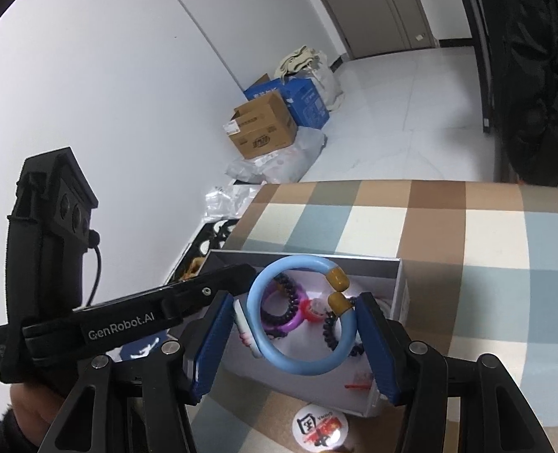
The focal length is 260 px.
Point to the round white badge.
(318, 426)

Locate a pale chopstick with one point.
Not in view

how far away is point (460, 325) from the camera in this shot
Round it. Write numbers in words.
Six inches

